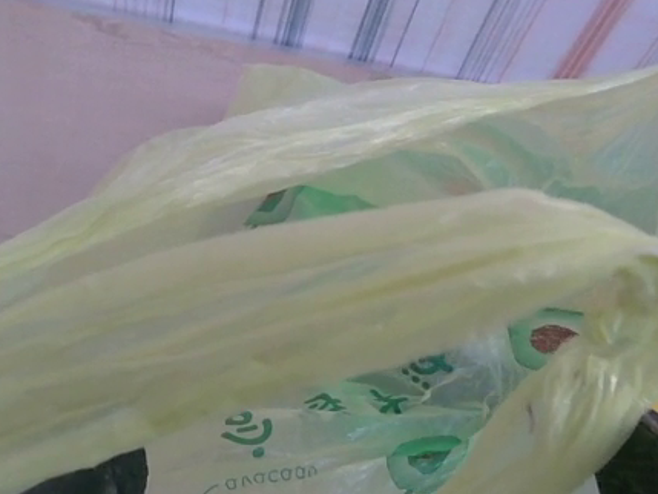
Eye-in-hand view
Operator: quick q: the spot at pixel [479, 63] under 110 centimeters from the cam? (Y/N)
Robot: Y
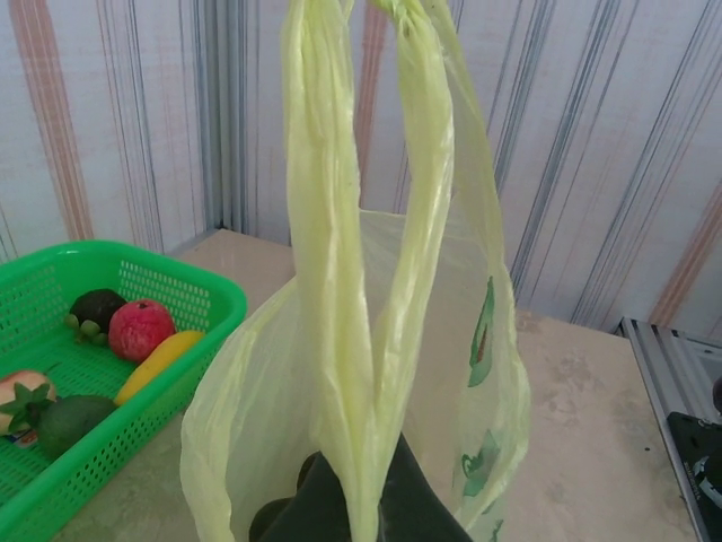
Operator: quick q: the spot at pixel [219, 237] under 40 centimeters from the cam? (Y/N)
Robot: N
